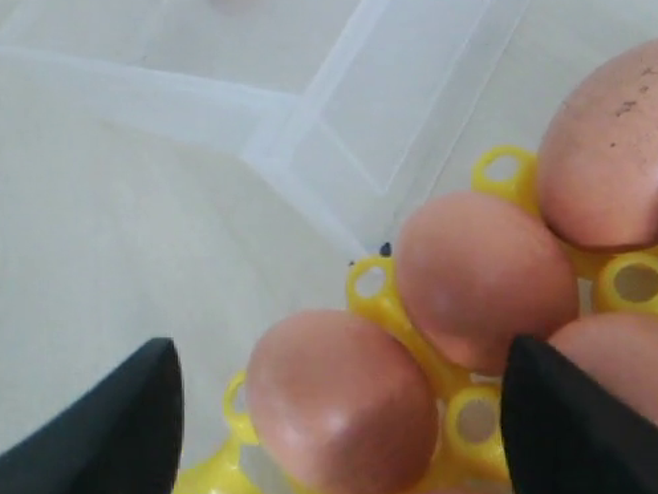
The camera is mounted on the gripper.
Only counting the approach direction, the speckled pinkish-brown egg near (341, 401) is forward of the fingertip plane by 2.3 cm.
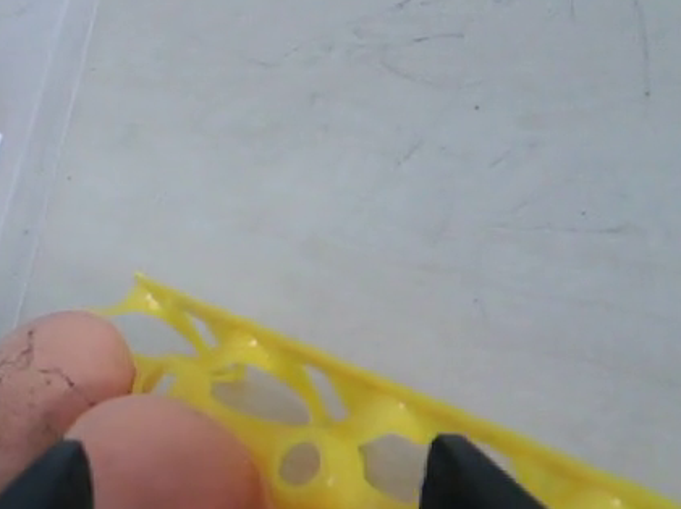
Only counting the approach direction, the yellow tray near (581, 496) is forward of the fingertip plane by 4.2 cm.
